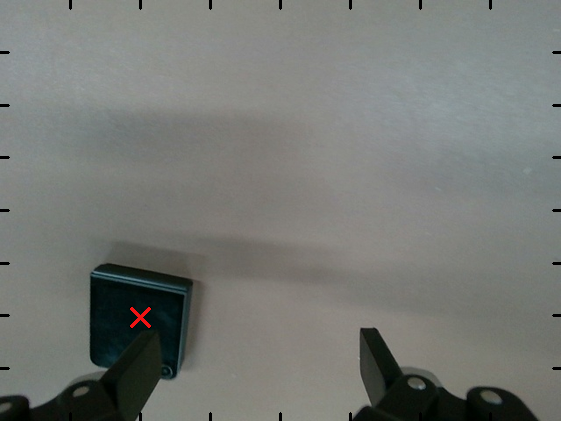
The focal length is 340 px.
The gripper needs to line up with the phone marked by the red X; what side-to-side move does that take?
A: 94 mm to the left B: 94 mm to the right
A
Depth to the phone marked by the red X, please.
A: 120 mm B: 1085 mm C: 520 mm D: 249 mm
D
